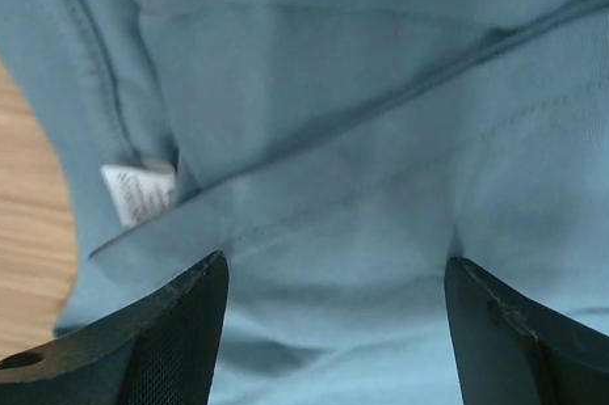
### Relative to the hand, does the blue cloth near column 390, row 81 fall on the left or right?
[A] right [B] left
[A]

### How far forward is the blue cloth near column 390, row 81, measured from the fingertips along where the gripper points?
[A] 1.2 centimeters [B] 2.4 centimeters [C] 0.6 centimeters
[B]

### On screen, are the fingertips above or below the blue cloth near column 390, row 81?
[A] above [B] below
[B]

